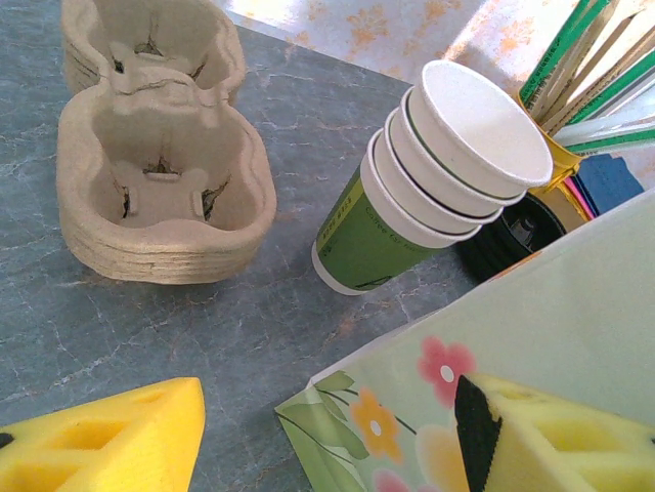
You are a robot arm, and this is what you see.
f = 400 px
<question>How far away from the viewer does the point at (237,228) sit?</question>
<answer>22.3 cm</answer>
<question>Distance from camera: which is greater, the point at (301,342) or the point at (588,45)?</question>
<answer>the point at (588,45)</answer>
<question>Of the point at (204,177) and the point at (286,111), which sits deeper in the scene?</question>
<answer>the point at (286,111)</answer>
